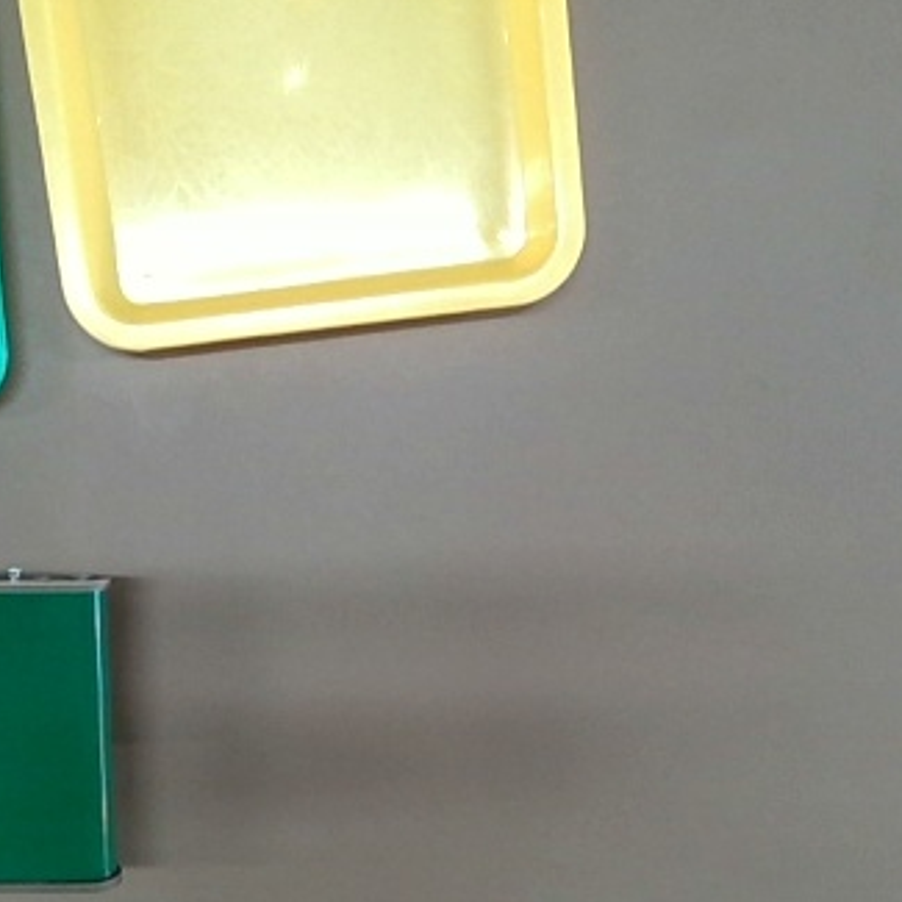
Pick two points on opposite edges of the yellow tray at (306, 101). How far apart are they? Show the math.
Real span ~ 26.5 cm
Opposite edges: (39, 124), (570, 80)
Span in pixels = sqrt((570 - 39)**2 + (124 - 80)**2) = 533 px
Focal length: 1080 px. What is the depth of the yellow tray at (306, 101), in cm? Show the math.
Distance = focal length * real span / span in pixels = 1080 * 26.5 / 533 = 53.7 cm
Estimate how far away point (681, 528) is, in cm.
58.5
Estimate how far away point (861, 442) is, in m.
0.58
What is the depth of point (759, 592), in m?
0.59
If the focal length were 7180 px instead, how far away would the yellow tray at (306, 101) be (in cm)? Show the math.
Distance = focal length * real span / span in pixels = 7180 * 26.5 / 533 = 357.0 cm
